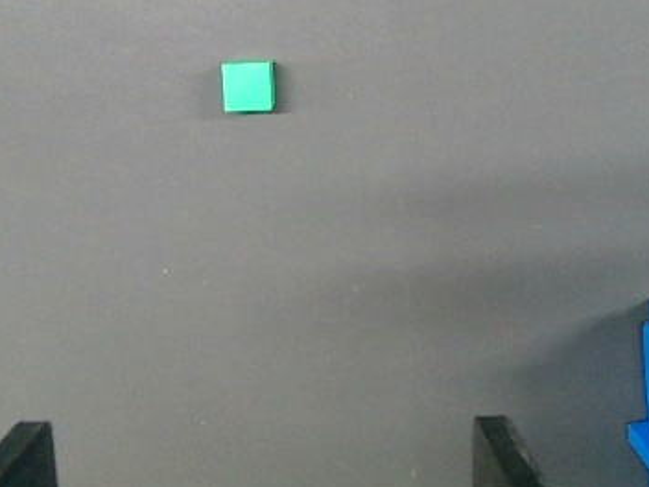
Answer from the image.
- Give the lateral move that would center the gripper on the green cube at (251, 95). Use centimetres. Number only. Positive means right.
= -3.5
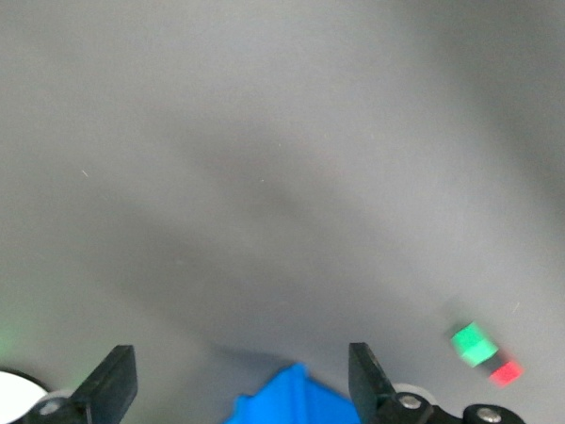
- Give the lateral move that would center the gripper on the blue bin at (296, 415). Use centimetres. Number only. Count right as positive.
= 5.0
